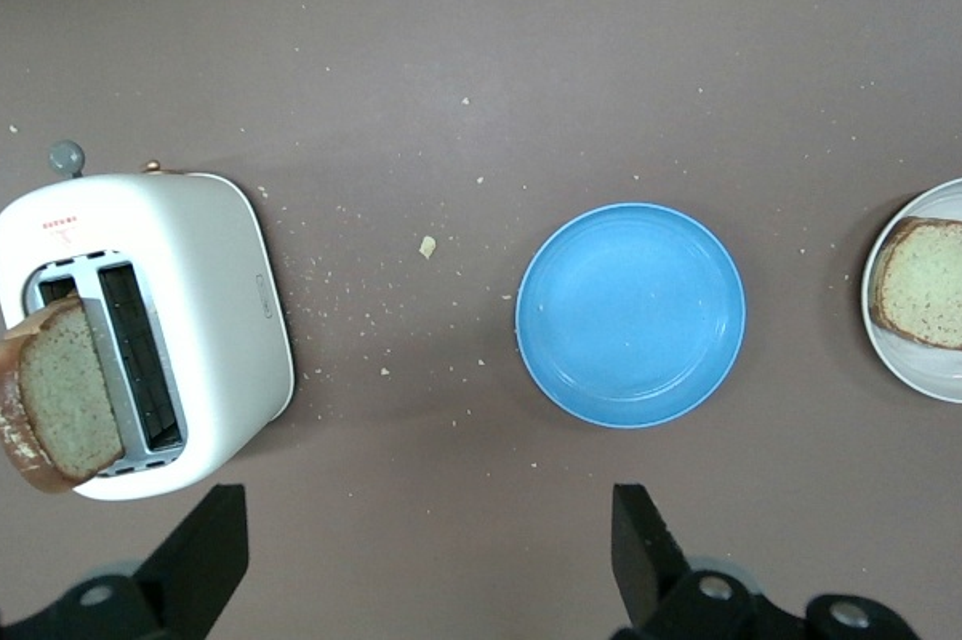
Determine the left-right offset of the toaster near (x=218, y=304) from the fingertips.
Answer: Left by 0.169 meters.
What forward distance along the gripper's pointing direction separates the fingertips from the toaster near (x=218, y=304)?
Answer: 0.275 meters.
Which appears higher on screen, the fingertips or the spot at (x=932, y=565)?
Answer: The fingertips.
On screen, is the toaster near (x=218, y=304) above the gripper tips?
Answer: Yes.
